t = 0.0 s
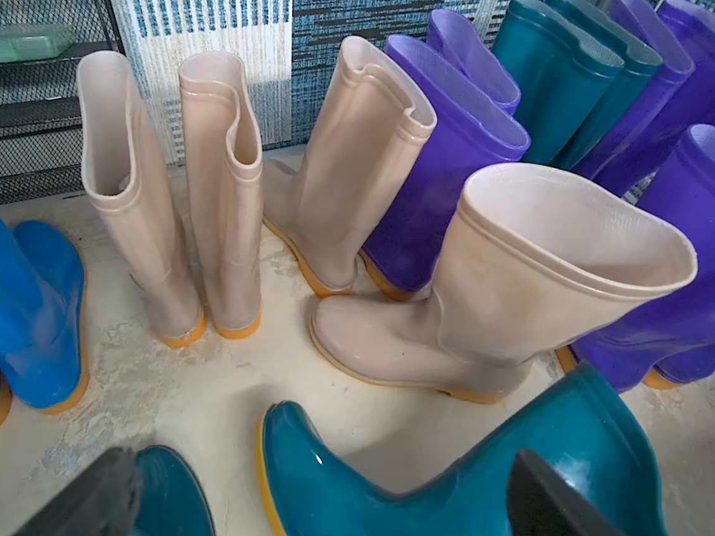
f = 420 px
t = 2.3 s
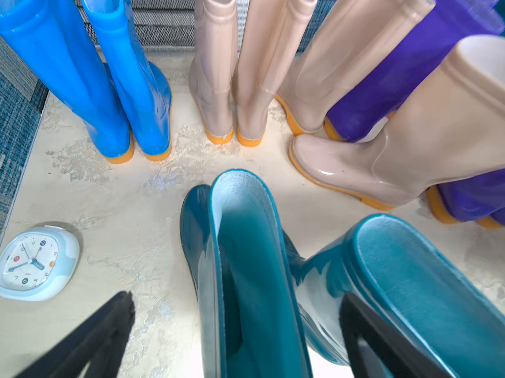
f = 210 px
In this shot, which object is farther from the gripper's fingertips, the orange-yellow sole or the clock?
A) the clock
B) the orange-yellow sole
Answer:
B
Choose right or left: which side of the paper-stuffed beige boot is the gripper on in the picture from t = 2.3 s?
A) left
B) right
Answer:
A
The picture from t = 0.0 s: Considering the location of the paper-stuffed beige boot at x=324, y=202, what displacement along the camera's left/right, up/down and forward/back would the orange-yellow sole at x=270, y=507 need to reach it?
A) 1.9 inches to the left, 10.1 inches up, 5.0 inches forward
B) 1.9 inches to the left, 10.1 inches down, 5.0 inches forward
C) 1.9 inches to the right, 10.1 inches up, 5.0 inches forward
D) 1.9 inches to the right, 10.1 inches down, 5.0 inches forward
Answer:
C
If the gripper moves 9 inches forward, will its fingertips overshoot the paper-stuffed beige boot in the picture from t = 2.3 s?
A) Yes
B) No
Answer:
B
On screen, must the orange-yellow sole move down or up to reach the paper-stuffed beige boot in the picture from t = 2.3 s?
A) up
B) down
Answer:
A
